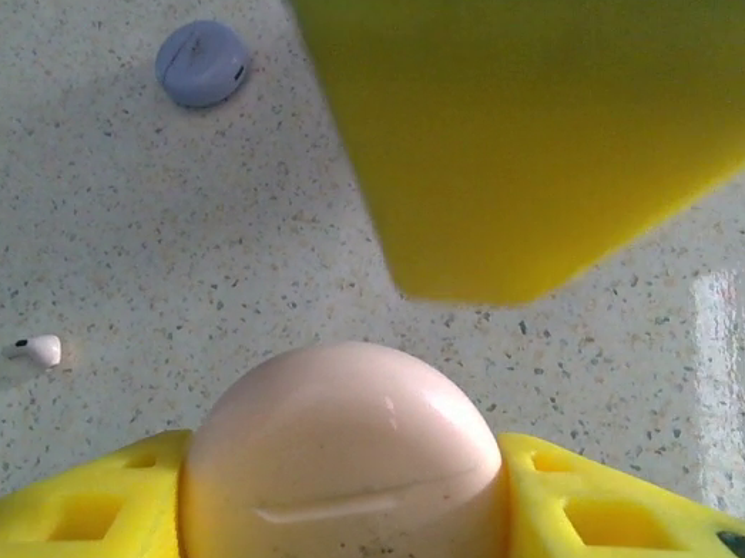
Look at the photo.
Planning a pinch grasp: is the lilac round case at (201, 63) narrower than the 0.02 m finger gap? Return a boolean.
False
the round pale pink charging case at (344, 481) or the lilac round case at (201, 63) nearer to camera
round pale pink charging case
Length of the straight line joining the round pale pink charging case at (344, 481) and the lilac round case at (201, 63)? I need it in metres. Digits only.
0.258
